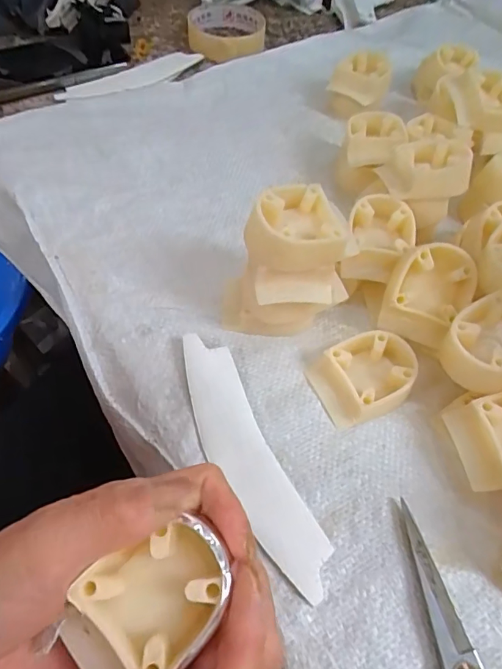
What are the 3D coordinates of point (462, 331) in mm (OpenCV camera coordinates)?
(119, -2, 257)

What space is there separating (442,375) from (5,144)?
38.4 cm

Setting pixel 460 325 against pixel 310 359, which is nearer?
pixel 460 325

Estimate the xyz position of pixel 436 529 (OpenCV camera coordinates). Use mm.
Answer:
(100, 105, 245)

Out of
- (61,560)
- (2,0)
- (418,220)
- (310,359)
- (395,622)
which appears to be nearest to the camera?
(61,560)

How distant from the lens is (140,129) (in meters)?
0.41

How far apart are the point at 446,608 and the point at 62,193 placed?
0.36 meters

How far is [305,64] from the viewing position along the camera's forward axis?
0.50 m

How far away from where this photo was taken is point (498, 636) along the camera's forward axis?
0.22 metres

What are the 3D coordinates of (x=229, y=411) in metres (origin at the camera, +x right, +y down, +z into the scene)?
(-0.013, 0.046, 0.270)

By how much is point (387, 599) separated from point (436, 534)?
4.4 cm

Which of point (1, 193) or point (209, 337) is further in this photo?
point (1, 193)

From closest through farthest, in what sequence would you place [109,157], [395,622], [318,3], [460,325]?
1. [395,622]
2. [460,325]
3. [109,157]
4. [318,3]

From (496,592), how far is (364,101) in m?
0.41

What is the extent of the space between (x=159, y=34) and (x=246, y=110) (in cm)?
17.6

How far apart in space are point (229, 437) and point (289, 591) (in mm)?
83

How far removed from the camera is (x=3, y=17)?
483 mm

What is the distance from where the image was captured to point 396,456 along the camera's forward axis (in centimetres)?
26.6

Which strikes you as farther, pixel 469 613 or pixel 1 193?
pixel 1 193

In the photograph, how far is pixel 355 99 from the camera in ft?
1.43

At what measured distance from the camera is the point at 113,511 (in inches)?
5.83

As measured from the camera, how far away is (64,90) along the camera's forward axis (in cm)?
43.6

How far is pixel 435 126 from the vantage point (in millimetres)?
396
